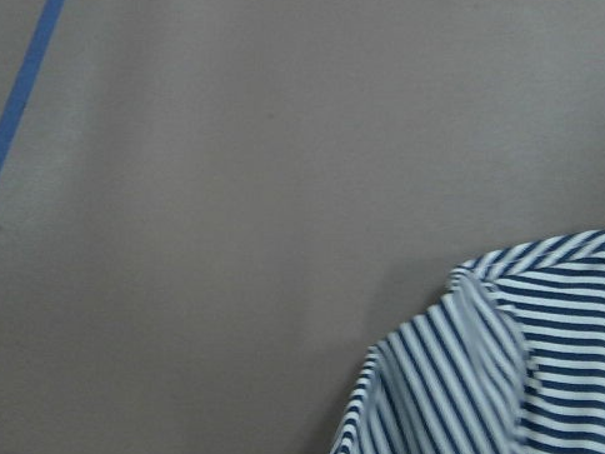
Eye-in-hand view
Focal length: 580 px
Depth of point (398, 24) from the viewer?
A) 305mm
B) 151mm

A

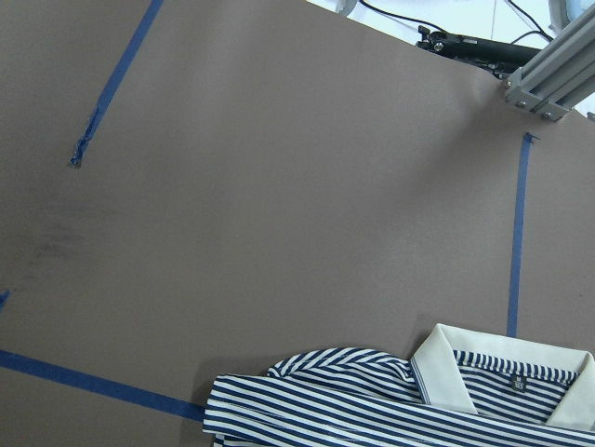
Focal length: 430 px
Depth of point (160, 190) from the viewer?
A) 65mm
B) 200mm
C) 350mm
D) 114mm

C

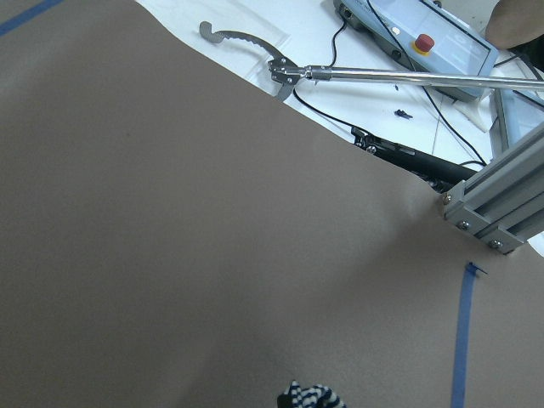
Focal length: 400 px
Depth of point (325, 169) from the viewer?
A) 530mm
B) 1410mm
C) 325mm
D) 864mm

C

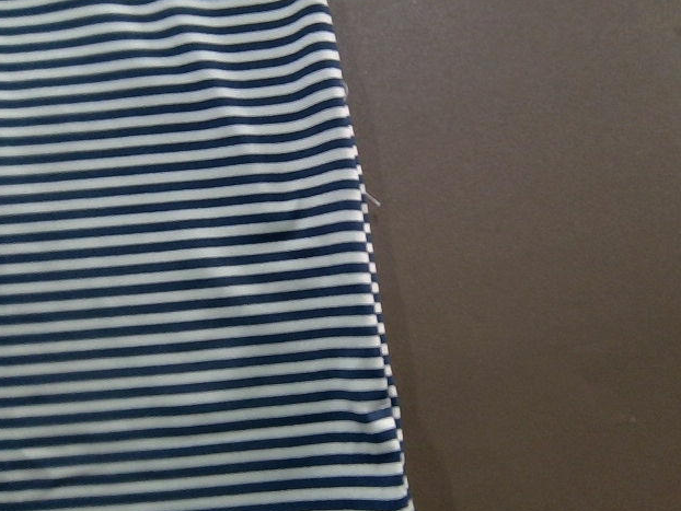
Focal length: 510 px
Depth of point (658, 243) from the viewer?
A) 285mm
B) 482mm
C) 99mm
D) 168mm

D

